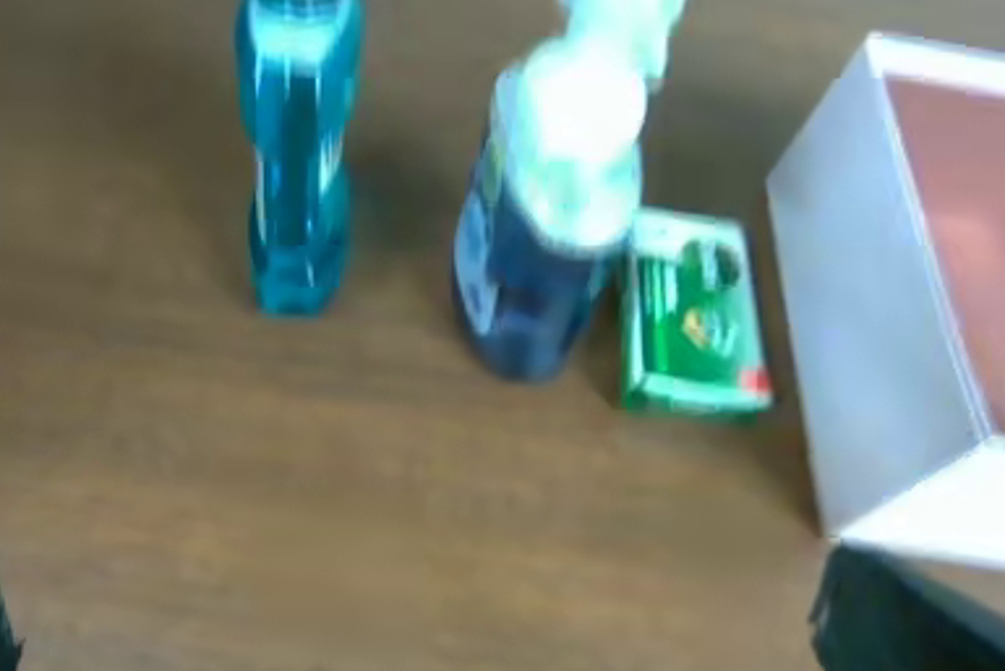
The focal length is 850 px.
Query: Would a person carrying the blue mouthwash bottle over to the small green packet have to move it toward the right or the left side of the photo?
Result: right
Query: Assuming the small green packet stays put, should the blue mouthwash bottle be carried down or up in the picture to reach it?
Result: down
Query: From this view, does the small green packet appear wider than 40 millimetres? Return a boolean.
Result: true
